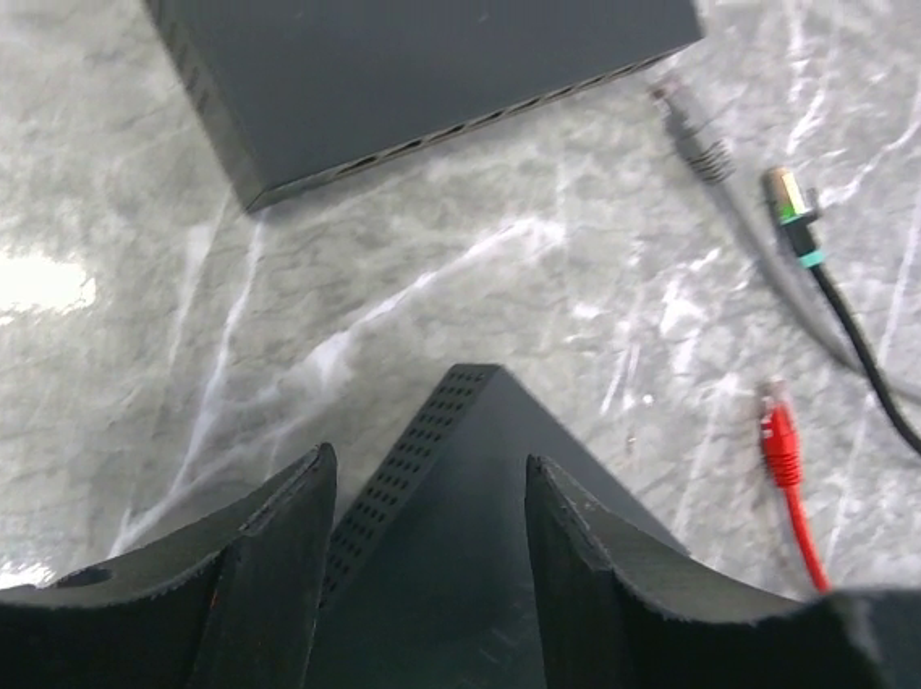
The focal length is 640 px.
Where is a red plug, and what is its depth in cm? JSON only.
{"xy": [782, 448], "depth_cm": 25.5}
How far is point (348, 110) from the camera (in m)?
0.15
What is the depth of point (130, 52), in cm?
14.6
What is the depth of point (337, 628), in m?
0.14
